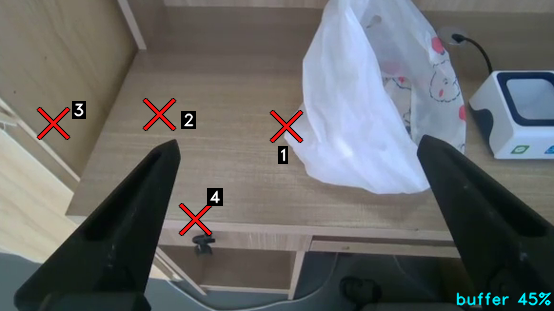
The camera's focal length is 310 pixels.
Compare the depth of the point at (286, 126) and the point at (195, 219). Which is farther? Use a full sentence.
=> Between the point at (286, 126) and the point at (195, 219), the more distant from the lens is the point at (286, 126).
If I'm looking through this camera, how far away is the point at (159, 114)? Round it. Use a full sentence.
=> The estimated depth of the point at (159, 114) from the camera is 47 centimetres.
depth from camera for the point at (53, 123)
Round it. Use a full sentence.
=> The point at (53, 123) appears at a camera distance of 40 centimetres.
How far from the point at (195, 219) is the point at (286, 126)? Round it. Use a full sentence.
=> A straight line from the point at (286, 126) to the point at (195, 219) would be 18 centimetres long.
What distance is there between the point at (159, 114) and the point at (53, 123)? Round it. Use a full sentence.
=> Measured in 3D, the distance from the point at (159, 114) to the point at (53, 123) is 13 centimetres.
